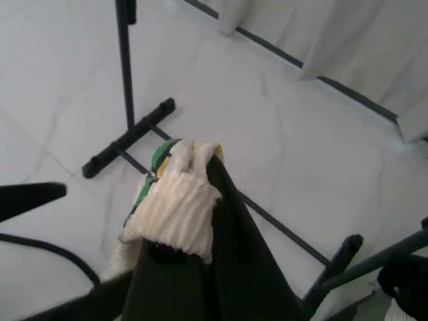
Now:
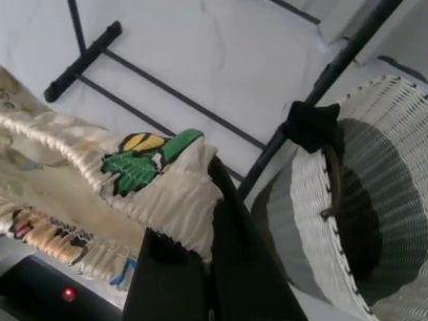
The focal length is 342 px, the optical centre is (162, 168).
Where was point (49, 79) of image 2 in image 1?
[91, 153]
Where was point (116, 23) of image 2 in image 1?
[170, 100]
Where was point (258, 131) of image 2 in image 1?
[322, 242]
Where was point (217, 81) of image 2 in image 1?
[276, 175]
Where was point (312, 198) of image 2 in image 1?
out of view
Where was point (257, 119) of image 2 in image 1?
[322, 226]
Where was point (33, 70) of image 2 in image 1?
[75, 141]
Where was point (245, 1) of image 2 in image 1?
[311, 88]
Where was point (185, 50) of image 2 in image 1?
[241, 136]
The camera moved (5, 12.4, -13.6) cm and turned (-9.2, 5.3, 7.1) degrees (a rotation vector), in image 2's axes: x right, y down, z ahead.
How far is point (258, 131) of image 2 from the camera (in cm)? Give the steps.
In image 1: (322, 242)
Lens distortion: small
Corrected for the turn = (322, 242) rotated by (9.2, -5.3, -7.1) degrees = (287, 167)
Shift in y = 167 - 131 = 36 px
Pixels from centre = 167 - 168 = -1 px
Depth = (focal length × move down - pixels from centre × move ahead) / shift = (342 × 12.4 - (-1) × (-13.6)) / 36 = (4240.8 - 13.6) / 36 = 4227.2 / 36 = 117.4 cm
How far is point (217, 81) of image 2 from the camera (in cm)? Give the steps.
In image 1: (276, 175)
Lens distortion: small
Corrected for the turn = (276, 175) rotated by (9.2, -5.3, -7.1) degrees = (240, 108)
Shift in y = 108 - 81 = 27 px
Pixels from centre = 108 - 168 = -60 px
Depth = (focal length × move down - pixels from centre × move ahead) / shift = (342 × 12.4 - (-60) × (-13.6)) / 27 = (4240.8 - 816) / 27 = 3424.8 / 27 = 126.8 cm
